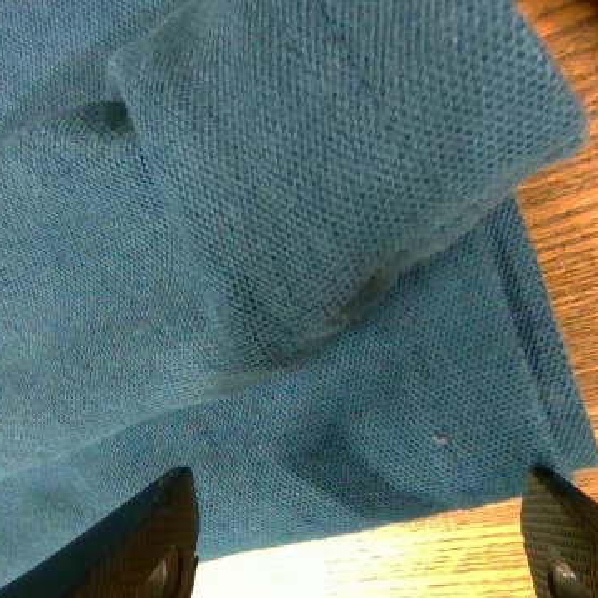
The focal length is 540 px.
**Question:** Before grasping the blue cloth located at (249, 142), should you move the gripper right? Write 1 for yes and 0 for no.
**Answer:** 0

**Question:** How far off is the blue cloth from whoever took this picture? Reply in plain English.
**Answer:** The blue cloth lies at roughly 0.072 m from the camera.

